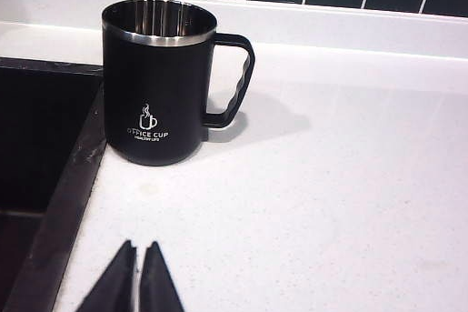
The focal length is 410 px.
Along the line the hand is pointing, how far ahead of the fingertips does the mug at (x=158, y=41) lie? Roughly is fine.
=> about 7 in
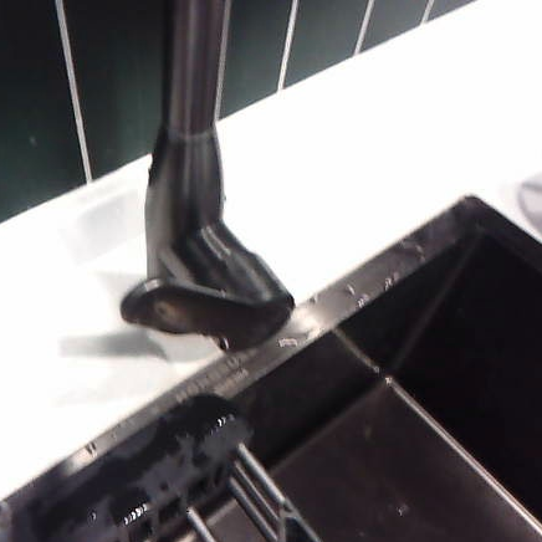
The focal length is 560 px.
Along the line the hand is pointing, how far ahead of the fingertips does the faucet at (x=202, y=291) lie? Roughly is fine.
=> about 5 in
